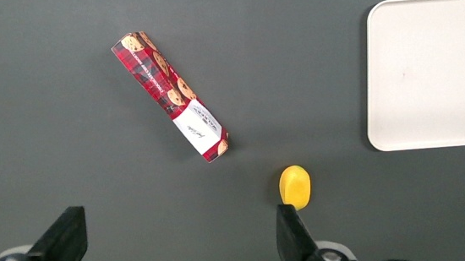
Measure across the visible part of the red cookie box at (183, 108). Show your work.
Actual span ≈ 23.5 cm
Edges: (123, 36), (221, 154)
Span in pixels = √((221 − 123)² + (154 − 36)²) = 153 px
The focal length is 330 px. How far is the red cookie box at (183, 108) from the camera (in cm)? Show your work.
Depth = focal length × actual span / span in pixels = 330 × 23.5 / 153 = 50.7 cm
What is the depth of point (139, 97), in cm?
58.8
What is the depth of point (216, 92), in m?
0.59
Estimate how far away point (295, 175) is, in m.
0.57
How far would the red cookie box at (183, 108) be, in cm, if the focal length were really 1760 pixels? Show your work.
Depth = focal length × actual span / span in pixels = 1760 × 23.5 / 153 = 270.3 cm
